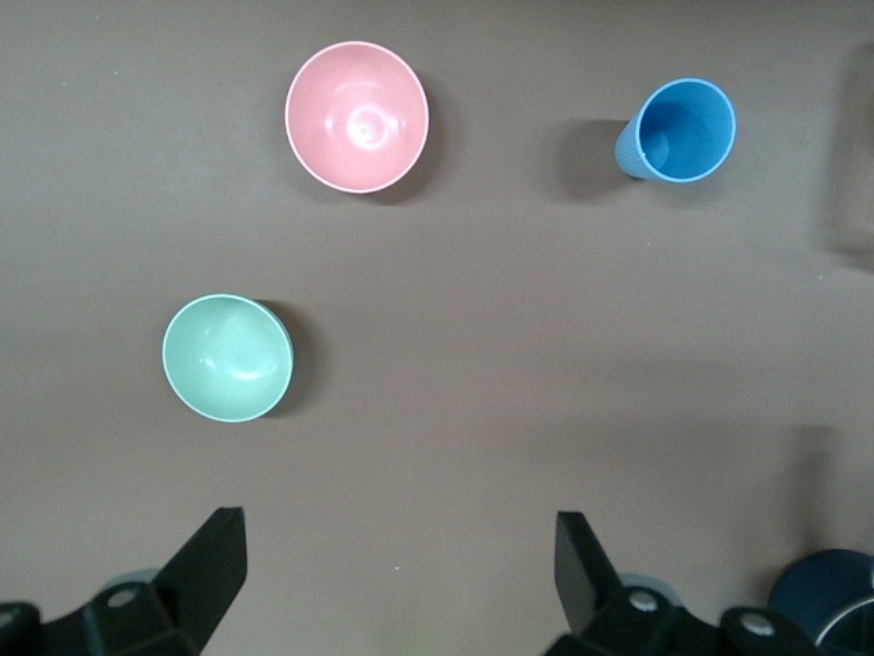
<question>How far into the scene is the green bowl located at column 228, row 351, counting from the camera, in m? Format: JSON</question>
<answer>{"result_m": 0.586}</answer>
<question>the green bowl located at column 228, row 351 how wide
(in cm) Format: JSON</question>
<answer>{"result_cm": 13.0}</answer>
